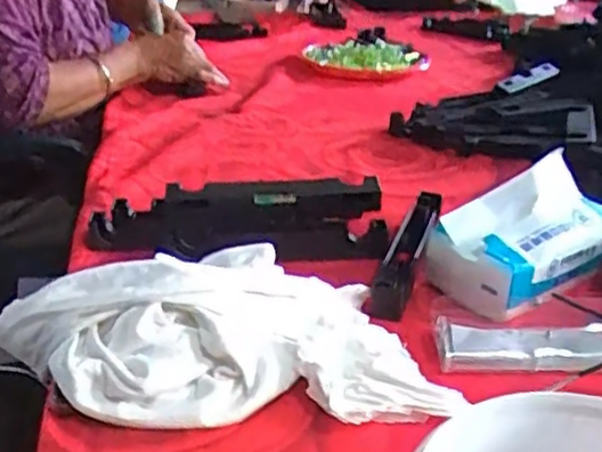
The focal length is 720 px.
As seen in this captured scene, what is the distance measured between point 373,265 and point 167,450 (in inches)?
10.71

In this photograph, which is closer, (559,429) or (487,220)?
(559,429)

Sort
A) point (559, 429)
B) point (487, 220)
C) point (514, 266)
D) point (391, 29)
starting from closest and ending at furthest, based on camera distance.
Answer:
point (559, 429) → point (514, 266) → point (487, 220) → point (391, 29)

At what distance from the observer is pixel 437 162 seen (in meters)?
0.878

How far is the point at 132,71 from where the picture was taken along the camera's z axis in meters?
1.058

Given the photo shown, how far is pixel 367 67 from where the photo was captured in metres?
1.161

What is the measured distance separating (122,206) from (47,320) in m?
0.221

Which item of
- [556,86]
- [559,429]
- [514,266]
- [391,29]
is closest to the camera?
[559,429]

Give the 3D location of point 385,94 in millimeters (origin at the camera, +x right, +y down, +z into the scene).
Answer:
(128, -198, 1084)

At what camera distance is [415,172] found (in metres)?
0.843

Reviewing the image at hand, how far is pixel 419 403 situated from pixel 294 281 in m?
0.135

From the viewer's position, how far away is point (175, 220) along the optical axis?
631 mm

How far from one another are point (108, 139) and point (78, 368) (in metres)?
0.493

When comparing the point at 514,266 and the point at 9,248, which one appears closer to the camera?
the point at 514,266

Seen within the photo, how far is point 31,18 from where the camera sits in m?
0.902

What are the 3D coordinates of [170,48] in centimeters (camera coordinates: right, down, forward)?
(-18.8, -25.6, 105.4)

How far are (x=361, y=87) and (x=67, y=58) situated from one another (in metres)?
0.426

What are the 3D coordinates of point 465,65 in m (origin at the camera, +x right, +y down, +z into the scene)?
(0.314, -0.305, 1.364)

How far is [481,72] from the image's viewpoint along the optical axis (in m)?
1.302

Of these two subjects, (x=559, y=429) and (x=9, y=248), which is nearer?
(x=559, y=429)

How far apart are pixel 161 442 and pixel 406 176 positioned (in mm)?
493

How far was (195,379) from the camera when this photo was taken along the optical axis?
46.4 centimetres

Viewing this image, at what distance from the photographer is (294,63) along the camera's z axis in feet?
4.199
